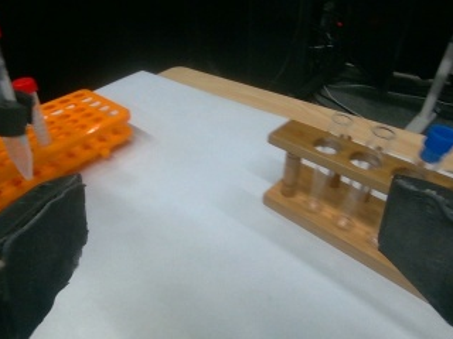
How wide does the blue cap seen at (443, 137) measure (mm)? Reply in plain English.
The width across the blue cap seen at (443, 137) works out to 15 millimeters.
Tell me the distance from the viewpoint to the blue cap seen at (443, 137). [mm] Reply in plain English.
The blue cap seen at (443, 137) has a depth from the camera of 182 millimeters.
